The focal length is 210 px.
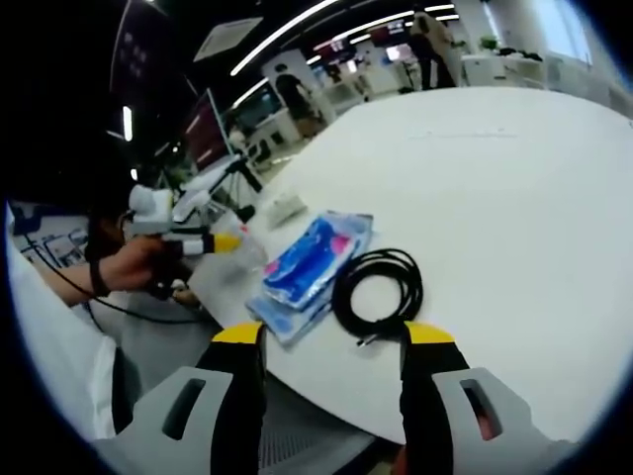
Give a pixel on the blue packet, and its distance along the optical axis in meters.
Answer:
[306, 267], 0.283 meters

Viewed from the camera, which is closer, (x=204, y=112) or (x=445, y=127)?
(x=445, y=127)

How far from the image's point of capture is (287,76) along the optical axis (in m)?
2.83

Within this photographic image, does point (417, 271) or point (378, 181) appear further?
point (378, 181)

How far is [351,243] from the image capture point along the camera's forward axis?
0.949 feet

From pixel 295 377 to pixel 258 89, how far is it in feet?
16.78

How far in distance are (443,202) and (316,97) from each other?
360.0cm

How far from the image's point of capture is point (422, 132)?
0.47 meters

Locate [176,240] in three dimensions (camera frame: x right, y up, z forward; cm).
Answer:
(-21.6, -1.2, 24.9)

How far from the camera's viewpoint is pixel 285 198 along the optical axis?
16.10 inches

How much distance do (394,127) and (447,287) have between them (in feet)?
1.77

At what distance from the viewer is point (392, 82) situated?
379.3cm

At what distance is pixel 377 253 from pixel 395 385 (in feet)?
0.51

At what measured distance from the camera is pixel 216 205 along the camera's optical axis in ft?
1.01

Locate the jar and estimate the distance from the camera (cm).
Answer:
[248,249], 33.5 cm

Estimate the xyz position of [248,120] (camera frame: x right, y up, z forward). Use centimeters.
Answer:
(-173.4, 254.3, 403.6)

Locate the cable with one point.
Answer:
(381, 291)

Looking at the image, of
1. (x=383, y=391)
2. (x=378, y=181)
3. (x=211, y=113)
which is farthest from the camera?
(x=211, y=113)

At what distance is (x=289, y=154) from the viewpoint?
11.728 feet

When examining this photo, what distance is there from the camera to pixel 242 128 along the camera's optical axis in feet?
13.20
